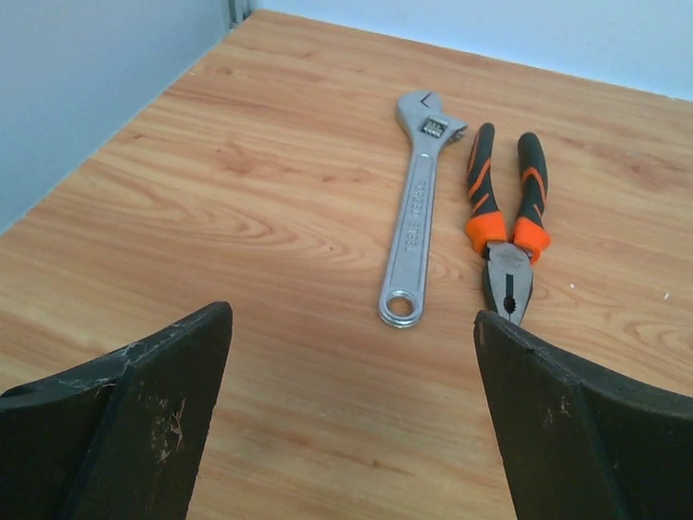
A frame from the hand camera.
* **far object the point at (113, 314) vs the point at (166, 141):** the point at (166, 141)
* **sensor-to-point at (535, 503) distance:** 98 millimetres
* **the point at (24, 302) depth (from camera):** 238 millimetres
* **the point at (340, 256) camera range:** 277 millimetres
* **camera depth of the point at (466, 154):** 357 millimetres
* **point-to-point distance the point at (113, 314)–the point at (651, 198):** 401 millimetres
